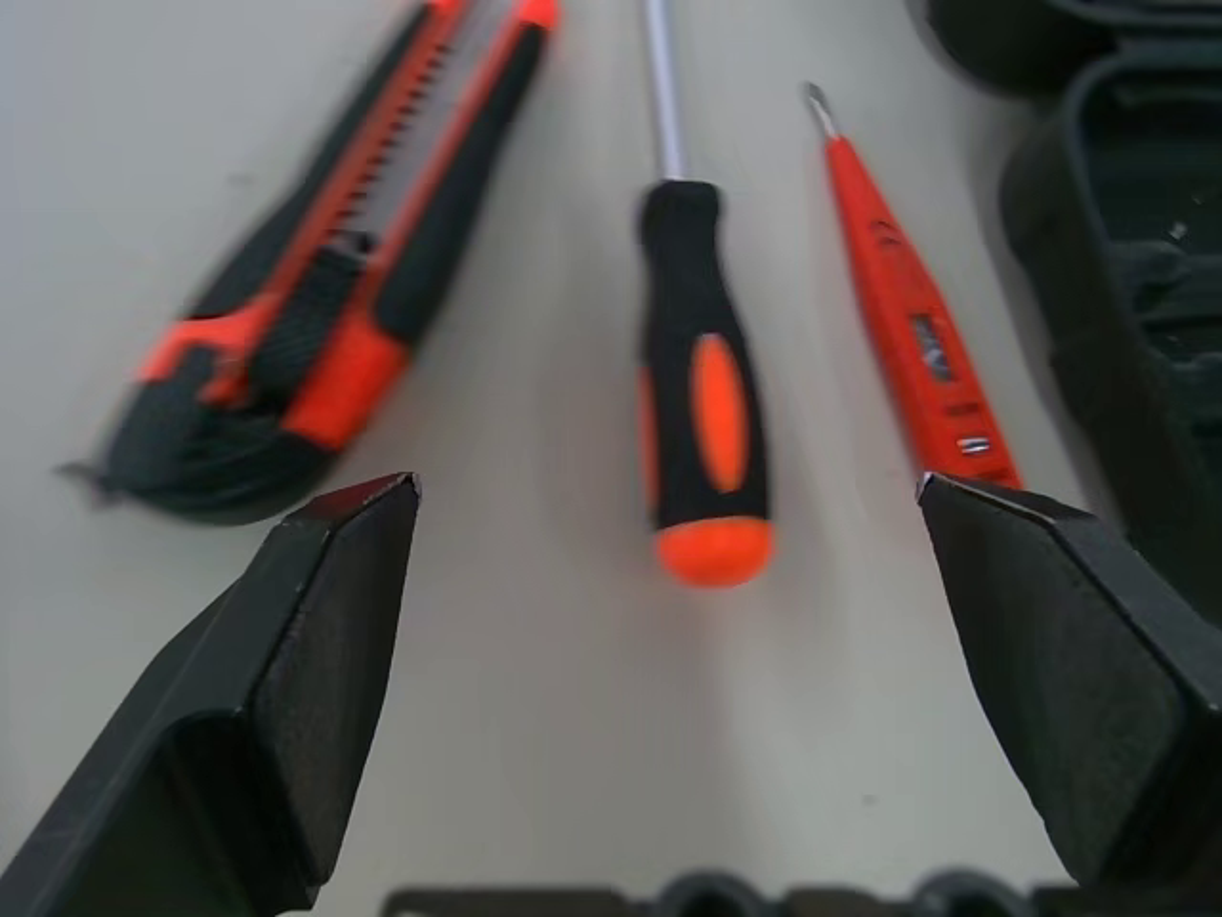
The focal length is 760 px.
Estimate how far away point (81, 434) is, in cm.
13.6
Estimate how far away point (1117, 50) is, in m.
0.178
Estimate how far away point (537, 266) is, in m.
0.165
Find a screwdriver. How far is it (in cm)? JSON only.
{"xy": [957, 440], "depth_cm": 16.1}
